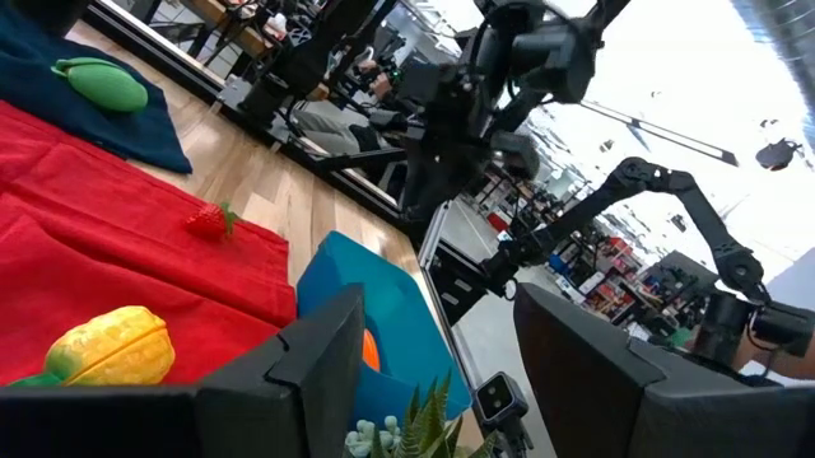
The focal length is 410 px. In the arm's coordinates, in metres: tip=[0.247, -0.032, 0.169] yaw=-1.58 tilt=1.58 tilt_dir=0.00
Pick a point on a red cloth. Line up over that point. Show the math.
Red cloth: at (99, 252)
Where the gripper would land: below the image
Gap right in the image ~ -0.144 m
Gap up in the image ~ 0.166 m
Image right, in the arm's axes = (cos(yaw), sin(yaw)) = (cos(-1.58), sin(-1.58)) = (-0.009, -1.000)
Image up, in the arm's axes = (-sin(yaw), cos(yaw)) = (1.000, -0.009)
Move = gap right * image right + gap up * image up = -0.144 * (-0.009, -1.000) + 0.166 * (1.000, -0.009) = (0.167, 0.143) m
New position = tip + move = (0.247, -0.032) + (0.167, 0.143) = (0.414, 0.111) m
Length of the move = sqrt(0.167**2 + 0.143**2) = 0.220 m
Lined up before the move (within 0.02 m)? 0.220 >= 0.02, so no
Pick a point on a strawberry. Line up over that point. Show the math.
Strawberry: at (210, 223)
Where the gripper would land: below the image
Gap right in the image ~ -0.114 m
Gap up in the image ~ 0.269 m
Image right, in the arm's axes = (cos(yaw), sin(yaw)) = (cos(-1.58), sin(-1.58)) = (-0.009, -1.000)
Image up, in the arm's axes = (-sin(yaw), cos(yaw)) = (1.000, -0.009)
Move = gap right * image right + gap up * image up = -0.114 * (-0.009, -1.000) + 0.269 * (1.000, -0.009) = (0.270, 0.112) m
New position = tip + move = (0.247, -0.032) + (0.270, 0.112) = (0.517, 0.080) m
Length of the move = sqrt(0.270**2 + 0.112**2) = 0.292 m
Lined up before the move (within 0.02 m)? 0.292 >= 0.02, so no
